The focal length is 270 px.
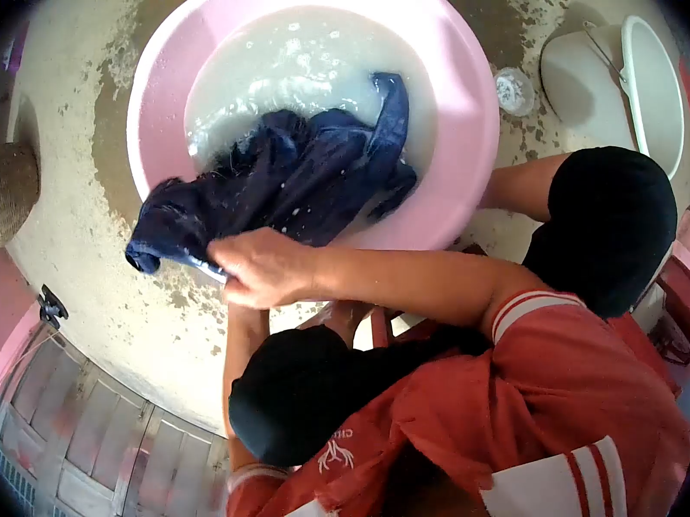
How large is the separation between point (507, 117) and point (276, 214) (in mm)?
546

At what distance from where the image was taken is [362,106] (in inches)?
16.05

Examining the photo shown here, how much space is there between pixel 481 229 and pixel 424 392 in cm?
55.2

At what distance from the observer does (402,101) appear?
14.81 inches

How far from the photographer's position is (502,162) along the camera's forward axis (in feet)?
1.697

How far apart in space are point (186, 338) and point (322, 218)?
78.2 centimetres

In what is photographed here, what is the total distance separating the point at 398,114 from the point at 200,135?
1.190ft

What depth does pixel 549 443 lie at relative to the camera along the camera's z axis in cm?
8.2

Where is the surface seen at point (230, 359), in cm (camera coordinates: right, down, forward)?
(-16.4, 14.3, 33.3)

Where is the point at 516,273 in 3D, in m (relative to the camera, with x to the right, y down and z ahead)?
(0.178, 0.015, 0.232)

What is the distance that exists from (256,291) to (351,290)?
0.098 m

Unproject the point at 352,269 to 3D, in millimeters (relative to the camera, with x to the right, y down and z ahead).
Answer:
(7, 11, 269)

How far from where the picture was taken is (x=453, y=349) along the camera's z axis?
0.326 m

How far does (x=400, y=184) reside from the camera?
473 millimetres

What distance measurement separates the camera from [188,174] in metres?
0.423

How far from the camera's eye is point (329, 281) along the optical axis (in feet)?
0.882

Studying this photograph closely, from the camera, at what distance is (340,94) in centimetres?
39.4
